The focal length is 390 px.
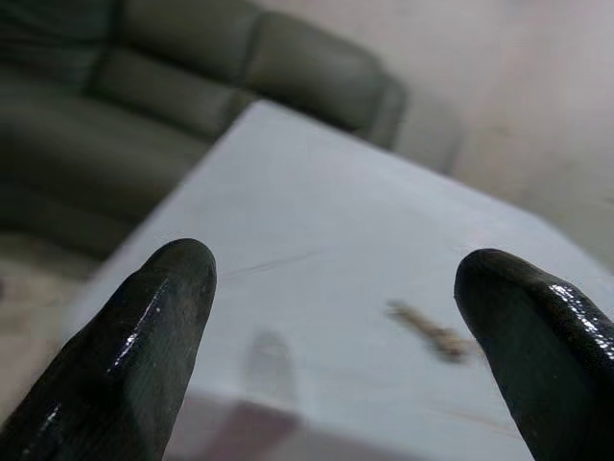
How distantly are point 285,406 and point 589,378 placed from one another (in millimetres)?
139

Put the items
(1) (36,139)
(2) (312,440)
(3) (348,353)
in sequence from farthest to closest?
(1) (36,139), (3) (348,353), (2) (312,440)

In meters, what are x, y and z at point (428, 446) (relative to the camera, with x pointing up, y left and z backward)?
(-0.103, -0.055, -0.186)

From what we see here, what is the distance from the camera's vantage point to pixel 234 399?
163 millimetres

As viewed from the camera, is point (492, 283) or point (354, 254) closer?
point (492, 283)

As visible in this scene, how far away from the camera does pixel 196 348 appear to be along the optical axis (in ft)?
0.304

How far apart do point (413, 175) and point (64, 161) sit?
0.795m

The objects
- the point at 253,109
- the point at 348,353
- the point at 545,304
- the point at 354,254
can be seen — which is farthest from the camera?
the point at 253,109

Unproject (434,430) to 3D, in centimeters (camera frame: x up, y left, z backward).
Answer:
(-10.1, -6.1, -19.6)

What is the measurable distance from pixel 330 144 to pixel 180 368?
64.0cm

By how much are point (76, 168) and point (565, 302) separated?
105.6 centimetres

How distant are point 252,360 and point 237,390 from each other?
1.9 centimetres

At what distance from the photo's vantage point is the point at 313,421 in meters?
0.175

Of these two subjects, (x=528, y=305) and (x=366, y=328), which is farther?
(x=366, y=328)

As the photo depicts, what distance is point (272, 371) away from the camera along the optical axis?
0.190 metres

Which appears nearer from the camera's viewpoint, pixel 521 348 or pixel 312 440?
pixel 521 348

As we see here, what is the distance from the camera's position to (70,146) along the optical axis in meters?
0.912

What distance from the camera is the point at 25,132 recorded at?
0.891 metres

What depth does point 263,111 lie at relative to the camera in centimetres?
67.7

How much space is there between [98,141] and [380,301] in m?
0.906

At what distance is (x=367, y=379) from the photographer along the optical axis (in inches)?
8.33

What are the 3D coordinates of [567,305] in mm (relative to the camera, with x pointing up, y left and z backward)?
(-13, -45, -69)

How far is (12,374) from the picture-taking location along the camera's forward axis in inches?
31.07
